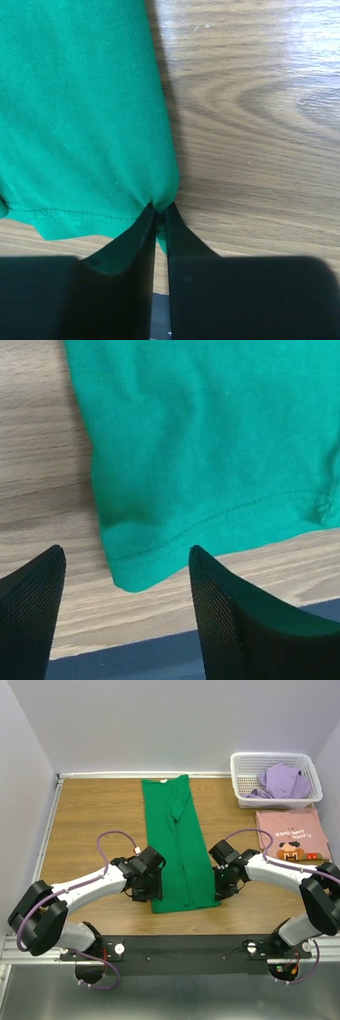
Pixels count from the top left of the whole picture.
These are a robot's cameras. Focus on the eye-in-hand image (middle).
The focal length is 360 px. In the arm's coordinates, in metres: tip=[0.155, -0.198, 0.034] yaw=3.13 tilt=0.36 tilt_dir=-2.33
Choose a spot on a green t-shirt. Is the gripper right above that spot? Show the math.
Green t-shirt: pixel (228, 413)
Going straight down, the gripper lands at: (119, 528)
Gap right in the picture ~ 0.047 m
Gap up in the picture ~ 0.047 m
Picture right, in the arm's axes = (cos(yaw), sin(yaw)) = (cos(3.13), sin(3.13)) = (-1.000, 0.012)
Picture up, in the arm's axes = (-sin(yaw), cos(yaw)) = (-0.012, -1.000)
Move = gap right * picture right + gap up * picture up = 0.047 * (-1.000, 0.012) + 0.047 * (-0.012, -1.000) = (-0.048, -0.046) m
New position = tip + move = (0.155, -0.198) + (-0.048, -0.046) = (0.107, -0.244) m
Length of the move = sqrt((-0.048)**2 + (-0.046)**2) = 0.066 m
Lined up (within 0.02 m)? 0.066 >= 0.02, so no
